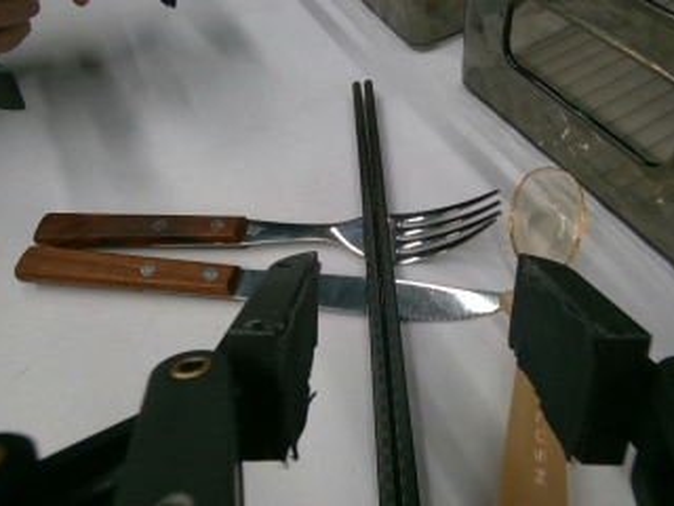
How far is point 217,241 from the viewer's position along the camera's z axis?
0.640 ft

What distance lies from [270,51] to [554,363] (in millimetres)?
257

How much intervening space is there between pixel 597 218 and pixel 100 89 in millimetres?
284

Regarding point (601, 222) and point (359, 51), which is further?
point (359, 51)

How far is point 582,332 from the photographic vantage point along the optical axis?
0.068m

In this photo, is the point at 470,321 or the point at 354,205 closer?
the point at 470,321

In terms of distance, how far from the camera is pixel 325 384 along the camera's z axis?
0.160 m

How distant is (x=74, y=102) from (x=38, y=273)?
0.134 metres

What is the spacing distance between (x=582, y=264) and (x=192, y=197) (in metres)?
0.173

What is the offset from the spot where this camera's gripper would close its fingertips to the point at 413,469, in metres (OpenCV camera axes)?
(0.006, 0.056, 0.024)

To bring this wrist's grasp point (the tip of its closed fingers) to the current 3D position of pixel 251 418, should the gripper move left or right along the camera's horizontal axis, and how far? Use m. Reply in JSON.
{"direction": "left", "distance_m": 0.031}

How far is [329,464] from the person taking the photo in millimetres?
145

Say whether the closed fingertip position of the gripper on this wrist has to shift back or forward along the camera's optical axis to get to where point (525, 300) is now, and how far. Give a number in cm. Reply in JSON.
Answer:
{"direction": "back", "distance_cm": 2.3}

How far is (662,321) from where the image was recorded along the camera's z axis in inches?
5.80

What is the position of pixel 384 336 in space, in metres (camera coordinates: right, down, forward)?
(0.017, 0.029, 0.160)

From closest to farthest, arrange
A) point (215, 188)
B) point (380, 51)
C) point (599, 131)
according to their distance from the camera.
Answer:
point (599, 131)
point (215, 188)
point (380, 51)

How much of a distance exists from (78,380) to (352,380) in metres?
0.106

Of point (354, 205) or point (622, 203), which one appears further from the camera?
point (354, 205)

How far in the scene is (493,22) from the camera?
0.184 metres

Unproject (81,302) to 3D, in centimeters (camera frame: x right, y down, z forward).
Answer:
(-10.8, 2.1, 20.1)

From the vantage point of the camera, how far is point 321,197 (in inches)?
8.16

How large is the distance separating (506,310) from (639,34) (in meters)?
0.094

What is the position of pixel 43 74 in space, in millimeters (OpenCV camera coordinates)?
(-190, -116, 310)

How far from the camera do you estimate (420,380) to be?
15.4cm

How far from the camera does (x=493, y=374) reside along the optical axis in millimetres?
150

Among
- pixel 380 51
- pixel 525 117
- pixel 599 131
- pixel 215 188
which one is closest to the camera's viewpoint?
pixel 599 131

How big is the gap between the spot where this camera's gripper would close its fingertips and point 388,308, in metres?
0.054
